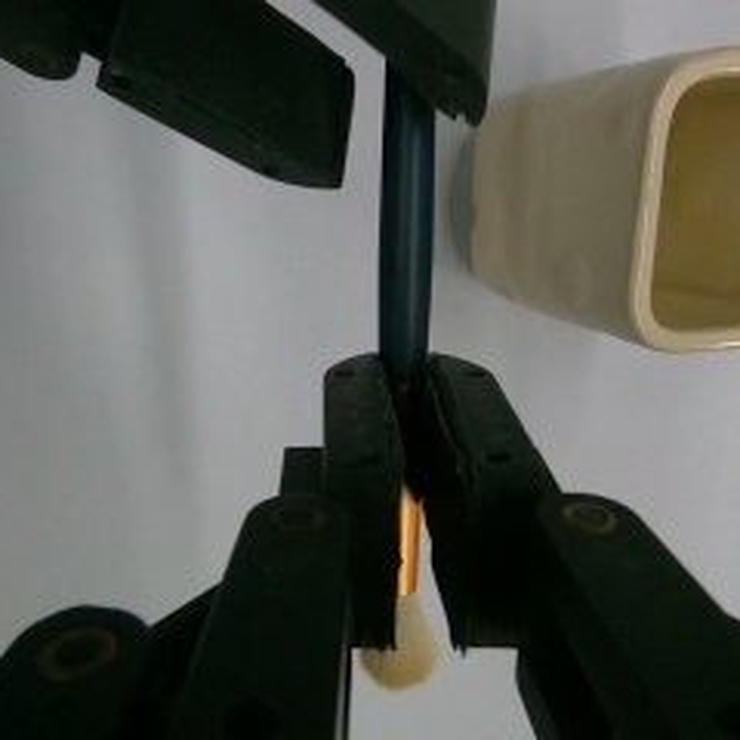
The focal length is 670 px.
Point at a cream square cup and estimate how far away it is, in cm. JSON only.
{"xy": [655, 140], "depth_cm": 17.2}
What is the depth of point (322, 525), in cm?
6.5
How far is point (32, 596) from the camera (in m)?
0.270
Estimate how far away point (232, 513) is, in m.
0.285
